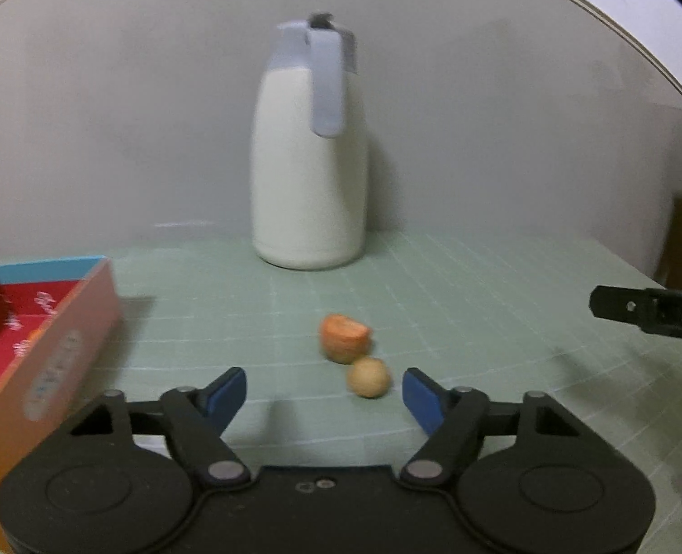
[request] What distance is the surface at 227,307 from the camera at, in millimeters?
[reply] Maybe 280 millimeters.
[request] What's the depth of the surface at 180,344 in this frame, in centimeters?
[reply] 22.7 centimeters from the camera.
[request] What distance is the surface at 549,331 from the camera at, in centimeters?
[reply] It's roughly 25.9 centimeters from the lens.
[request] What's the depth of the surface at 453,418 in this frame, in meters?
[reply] Its depth is about 0.082 meters.
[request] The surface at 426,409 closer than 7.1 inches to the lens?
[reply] Yes.
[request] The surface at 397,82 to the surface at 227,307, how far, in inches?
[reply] Just about 15.4 inches.
